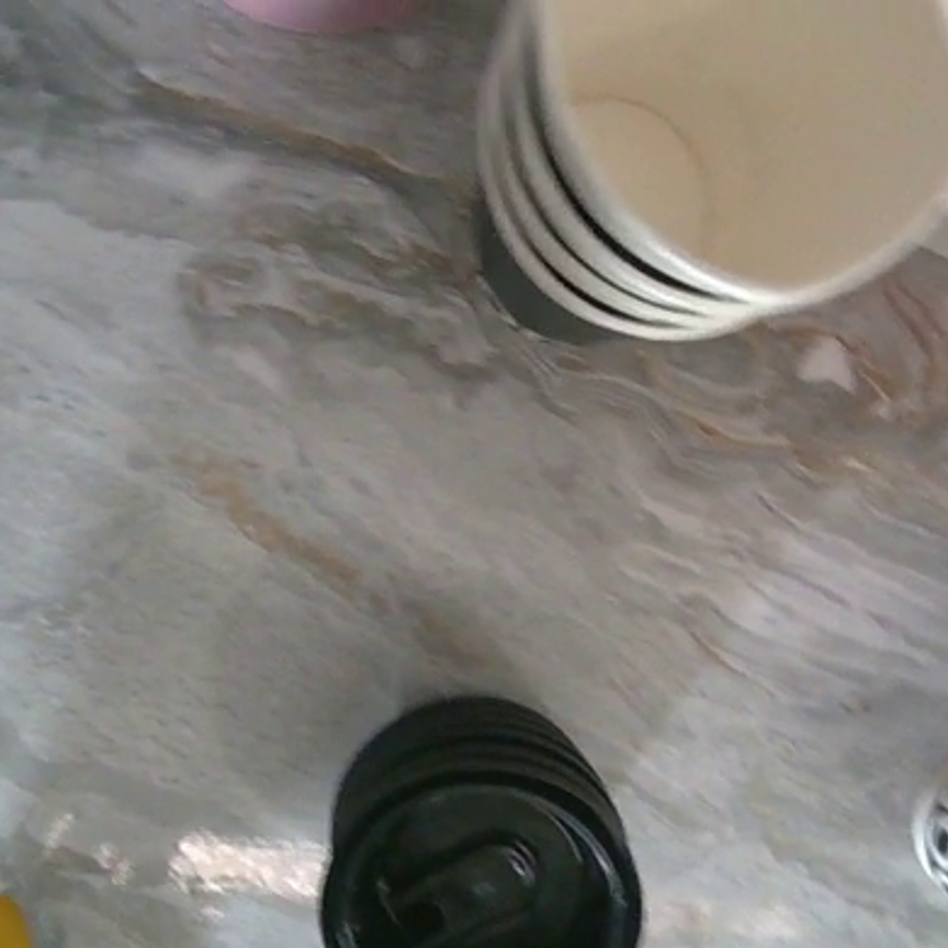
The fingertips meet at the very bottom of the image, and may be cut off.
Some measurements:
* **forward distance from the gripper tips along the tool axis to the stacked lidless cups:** 21 cm
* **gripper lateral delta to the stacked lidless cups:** Right by 6 cm
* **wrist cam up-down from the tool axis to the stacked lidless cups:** Up by 6 cm
